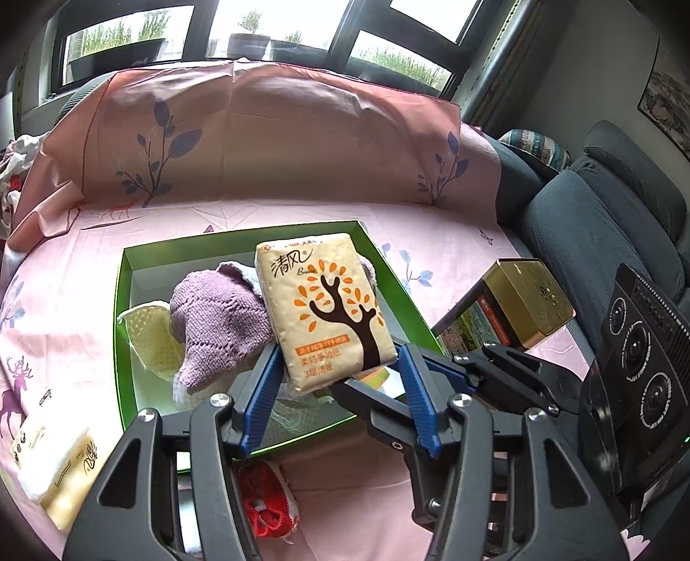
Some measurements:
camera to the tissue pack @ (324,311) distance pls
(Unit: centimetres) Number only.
11.5
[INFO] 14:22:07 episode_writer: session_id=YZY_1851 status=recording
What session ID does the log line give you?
YZY_1851
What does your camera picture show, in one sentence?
It shows a gripper holding a tissue pack with a tree design over an open green-edged box of soft items on a pink-covered sofa.
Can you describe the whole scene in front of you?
My black and blue gripper is holding a cream tissue pack with a tree design above an open green-edged box that contains a purple knitted item and other soft things. The box sits on a sofa covered with a pink, plant-patterned cloth, with a gold-topped box, another soft pack and a red and white item around it. Behind the sofa is a window with potted plants, and dark cushions are on the right.
